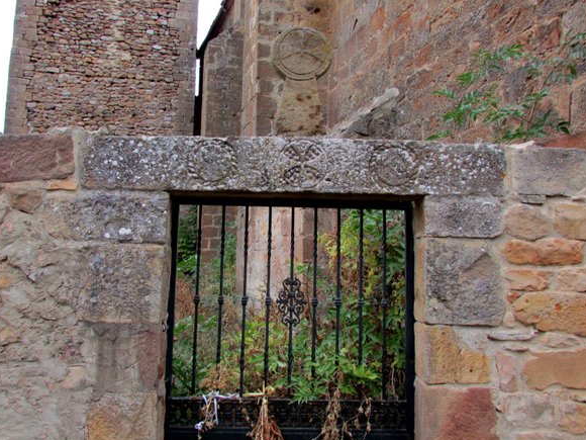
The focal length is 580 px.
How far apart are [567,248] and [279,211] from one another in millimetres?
4198

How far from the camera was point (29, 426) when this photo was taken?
2.30 metres

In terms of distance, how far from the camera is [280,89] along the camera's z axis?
7.16 metres

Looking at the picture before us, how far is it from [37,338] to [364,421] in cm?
149

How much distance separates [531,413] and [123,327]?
169cm

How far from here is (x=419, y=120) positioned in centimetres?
517

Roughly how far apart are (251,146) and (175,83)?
12.0m

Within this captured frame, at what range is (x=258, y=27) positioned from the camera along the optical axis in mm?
7126

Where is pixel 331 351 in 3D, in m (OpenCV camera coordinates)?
(0.21, 0.71, 3.19)

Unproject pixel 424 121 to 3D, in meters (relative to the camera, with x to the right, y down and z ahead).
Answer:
(1.14, -0.85, 5.10)

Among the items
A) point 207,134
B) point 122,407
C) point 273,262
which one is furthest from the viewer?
point 207,134

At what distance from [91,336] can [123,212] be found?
0.52m

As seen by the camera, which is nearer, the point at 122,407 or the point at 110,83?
the point at 122,407

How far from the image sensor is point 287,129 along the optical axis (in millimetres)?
6759

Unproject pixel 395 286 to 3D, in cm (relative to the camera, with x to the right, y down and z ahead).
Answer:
(58, 38, 336)

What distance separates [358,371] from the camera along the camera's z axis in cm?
281

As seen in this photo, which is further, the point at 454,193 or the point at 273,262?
the point at 273,262

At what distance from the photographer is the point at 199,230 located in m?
2.78

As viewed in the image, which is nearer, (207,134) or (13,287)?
(13,287)

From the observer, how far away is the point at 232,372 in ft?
10.1

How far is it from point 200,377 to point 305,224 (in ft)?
9.80

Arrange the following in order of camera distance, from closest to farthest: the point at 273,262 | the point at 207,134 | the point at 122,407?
the point at 122,407, the point at 273,262, the point at 207,134

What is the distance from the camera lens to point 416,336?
8.48ft
